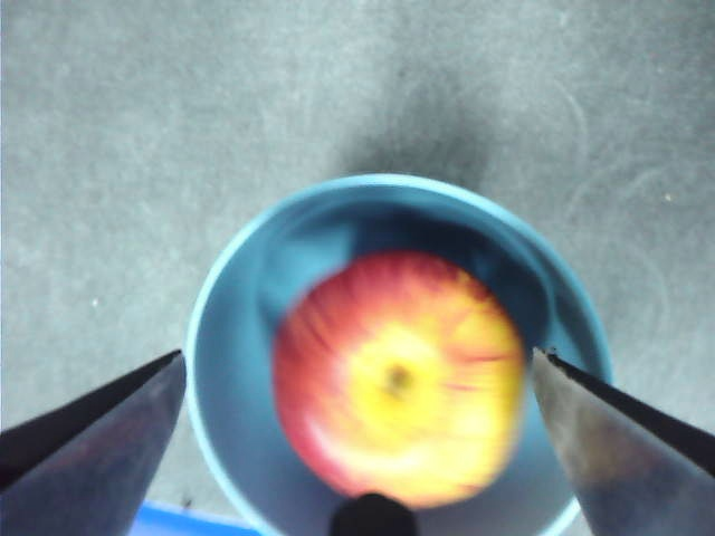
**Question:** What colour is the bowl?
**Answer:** The bowl is blue.

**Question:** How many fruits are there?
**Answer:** There is one fruit.

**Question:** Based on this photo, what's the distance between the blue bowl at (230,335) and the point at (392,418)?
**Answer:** ~2.5 in

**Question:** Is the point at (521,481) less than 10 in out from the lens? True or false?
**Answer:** True

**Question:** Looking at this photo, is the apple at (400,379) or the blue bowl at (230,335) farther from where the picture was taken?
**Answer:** The blue bowl

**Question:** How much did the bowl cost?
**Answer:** I can't tell from the photo how much the bowl cost.

